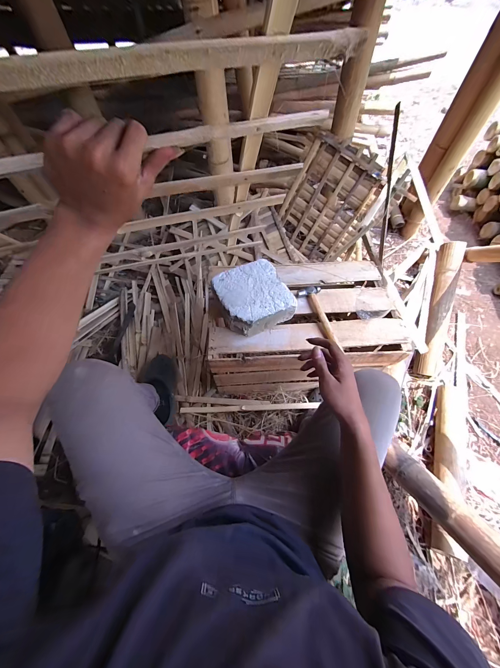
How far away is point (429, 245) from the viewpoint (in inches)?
38.81

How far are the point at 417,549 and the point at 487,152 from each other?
6.451 feet

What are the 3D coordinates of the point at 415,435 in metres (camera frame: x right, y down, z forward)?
(0.600, 0.366, 0.880)

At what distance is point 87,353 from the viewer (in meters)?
1.03

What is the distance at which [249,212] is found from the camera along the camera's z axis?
1.17 m

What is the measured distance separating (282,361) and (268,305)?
17.5cm

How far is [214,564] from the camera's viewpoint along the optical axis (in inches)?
11.82

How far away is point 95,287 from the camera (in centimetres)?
114.4

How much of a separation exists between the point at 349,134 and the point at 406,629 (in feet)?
4.59

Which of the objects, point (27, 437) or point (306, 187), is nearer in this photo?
point (27, 437)

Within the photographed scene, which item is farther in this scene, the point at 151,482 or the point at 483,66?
the point at 483,66

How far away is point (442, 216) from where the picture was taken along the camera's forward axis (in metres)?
1.47

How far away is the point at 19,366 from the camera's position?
0.813 feet

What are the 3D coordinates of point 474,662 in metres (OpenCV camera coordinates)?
(0.213, 0.311, 0.230)

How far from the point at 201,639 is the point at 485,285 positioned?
169.8 centimetres

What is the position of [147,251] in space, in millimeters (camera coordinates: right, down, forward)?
(-216, -173, 513)

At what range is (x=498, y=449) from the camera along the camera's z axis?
895mm

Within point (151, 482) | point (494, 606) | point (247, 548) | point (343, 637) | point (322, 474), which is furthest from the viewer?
point (494, 606)

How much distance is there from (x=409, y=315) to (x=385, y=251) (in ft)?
2.19

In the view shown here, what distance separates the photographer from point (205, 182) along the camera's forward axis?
1.165 feet

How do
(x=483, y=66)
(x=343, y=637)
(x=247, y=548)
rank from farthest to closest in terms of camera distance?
(x=483, y=66) → (x=247, y=548) → (x=343, y=637)

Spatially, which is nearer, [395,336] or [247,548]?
[247,548]

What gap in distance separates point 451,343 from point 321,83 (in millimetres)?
1459
